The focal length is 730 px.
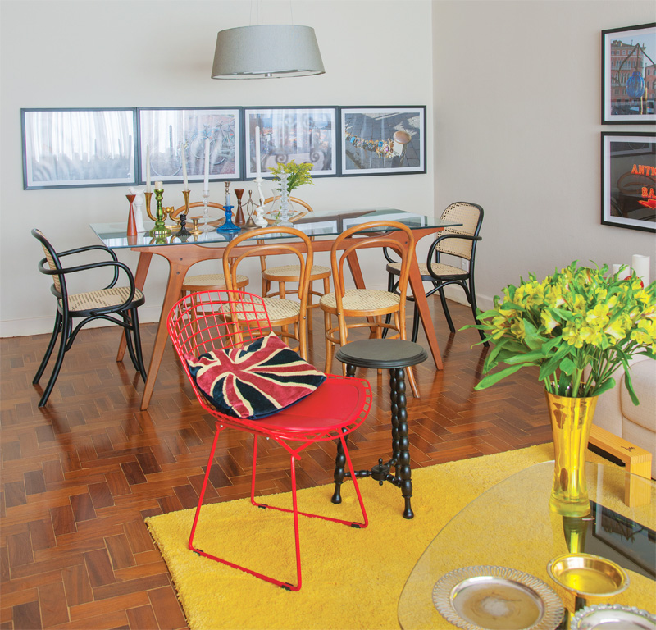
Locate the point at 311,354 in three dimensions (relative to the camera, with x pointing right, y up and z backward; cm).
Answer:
(-11, -26, -471)

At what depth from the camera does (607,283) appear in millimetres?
1700

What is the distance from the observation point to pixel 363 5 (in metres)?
5.94

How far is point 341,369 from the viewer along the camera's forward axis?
14.5ft

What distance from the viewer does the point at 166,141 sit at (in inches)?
218

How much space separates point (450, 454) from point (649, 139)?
212 centimetres

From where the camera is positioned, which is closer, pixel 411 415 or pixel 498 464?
pixel 498 464

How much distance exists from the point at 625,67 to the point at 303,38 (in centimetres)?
180

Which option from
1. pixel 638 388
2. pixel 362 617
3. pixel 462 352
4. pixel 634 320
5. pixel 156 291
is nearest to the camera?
pixel 634 320

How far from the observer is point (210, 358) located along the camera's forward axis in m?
2.75

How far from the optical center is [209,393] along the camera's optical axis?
248 centimetres

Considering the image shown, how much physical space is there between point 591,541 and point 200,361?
153cm

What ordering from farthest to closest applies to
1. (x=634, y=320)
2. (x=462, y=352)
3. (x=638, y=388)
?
1. (x=462, y=352)
2. (x=638, y=388)
3. (x=634, y=320)

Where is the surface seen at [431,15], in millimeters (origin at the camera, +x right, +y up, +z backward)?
(876, 2525, -6148)

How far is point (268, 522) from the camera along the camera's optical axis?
2.64 meters

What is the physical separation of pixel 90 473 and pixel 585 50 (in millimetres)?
3659

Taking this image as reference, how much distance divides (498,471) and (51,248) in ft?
7.97

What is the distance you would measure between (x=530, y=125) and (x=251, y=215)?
82.4 inches

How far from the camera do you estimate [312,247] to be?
374cm

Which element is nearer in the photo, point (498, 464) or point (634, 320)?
point (634, 320)

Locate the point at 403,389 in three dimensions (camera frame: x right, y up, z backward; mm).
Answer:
(274, -271, -2656)

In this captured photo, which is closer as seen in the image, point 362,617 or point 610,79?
point 362,617

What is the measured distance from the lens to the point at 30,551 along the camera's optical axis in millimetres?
2480
